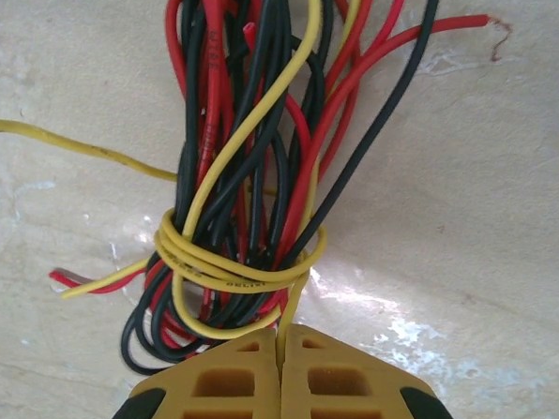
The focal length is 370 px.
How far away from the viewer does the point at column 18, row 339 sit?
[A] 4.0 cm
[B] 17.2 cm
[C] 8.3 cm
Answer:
B
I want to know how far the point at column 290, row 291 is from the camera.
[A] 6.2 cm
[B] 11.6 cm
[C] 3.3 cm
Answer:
B
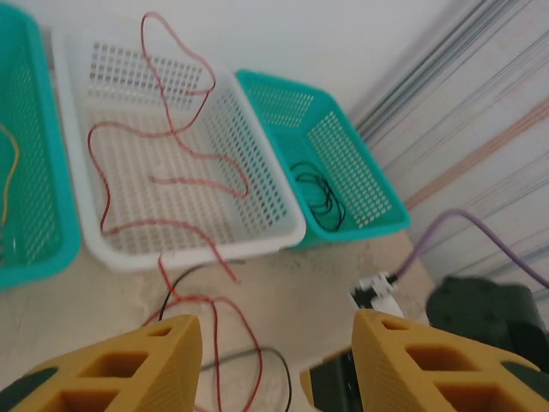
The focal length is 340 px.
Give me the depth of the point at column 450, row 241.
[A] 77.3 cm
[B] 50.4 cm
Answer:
A
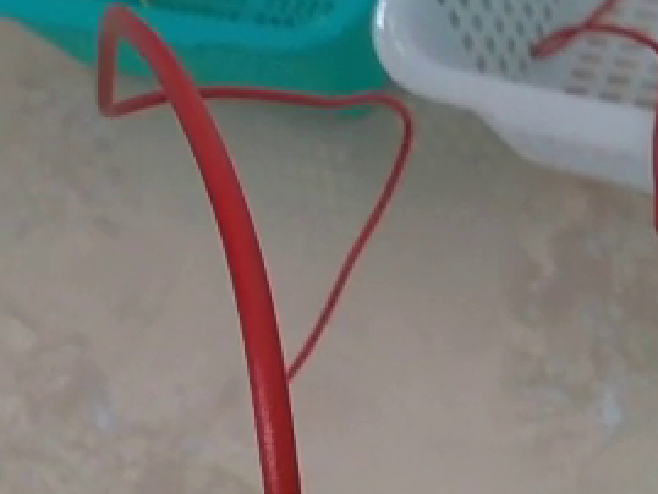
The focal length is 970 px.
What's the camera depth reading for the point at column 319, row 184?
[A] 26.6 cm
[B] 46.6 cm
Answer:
B
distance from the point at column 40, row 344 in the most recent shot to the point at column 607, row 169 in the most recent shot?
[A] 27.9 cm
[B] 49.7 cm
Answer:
A
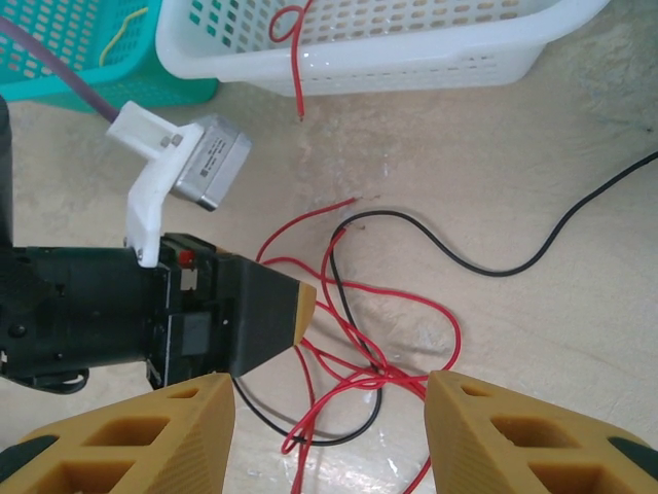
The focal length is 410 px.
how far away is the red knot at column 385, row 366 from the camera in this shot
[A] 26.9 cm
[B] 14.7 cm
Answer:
A
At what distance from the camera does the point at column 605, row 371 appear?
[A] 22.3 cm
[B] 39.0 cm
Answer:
A
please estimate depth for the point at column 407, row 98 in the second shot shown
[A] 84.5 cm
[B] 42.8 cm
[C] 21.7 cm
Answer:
A
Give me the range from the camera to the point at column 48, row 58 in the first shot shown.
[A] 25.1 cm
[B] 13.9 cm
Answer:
B
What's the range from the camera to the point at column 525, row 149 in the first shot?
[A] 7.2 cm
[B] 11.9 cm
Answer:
B
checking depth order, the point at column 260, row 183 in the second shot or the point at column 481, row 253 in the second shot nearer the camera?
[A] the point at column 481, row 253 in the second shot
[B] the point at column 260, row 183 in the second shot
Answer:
B
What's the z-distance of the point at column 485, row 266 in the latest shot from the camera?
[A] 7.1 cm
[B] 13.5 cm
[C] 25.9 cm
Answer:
C
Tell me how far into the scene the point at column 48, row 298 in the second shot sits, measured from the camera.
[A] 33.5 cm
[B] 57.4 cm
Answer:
A
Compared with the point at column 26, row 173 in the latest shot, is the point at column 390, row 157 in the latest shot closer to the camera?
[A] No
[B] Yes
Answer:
B
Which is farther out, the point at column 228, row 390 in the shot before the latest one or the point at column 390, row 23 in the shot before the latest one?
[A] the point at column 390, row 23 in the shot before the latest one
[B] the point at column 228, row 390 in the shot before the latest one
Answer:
B
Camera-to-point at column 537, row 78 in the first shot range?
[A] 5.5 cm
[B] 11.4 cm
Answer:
B
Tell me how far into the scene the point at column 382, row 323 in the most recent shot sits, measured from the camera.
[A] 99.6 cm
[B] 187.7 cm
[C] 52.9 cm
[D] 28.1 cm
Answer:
D
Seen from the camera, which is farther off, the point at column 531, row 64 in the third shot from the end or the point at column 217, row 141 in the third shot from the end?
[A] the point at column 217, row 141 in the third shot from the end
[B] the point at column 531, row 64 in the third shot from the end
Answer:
B
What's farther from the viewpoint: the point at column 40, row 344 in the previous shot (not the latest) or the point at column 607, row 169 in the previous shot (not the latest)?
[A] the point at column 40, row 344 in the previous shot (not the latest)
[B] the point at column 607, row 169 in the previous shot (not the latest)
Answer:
A
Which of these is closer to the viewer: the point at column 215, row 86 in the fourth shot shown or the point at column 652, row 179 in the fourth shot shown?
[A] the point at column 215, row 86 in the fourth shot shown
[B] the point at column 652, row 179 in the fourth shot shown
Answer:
B
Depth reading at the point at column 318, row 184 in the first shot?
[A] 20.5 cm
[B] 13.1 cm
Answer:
B
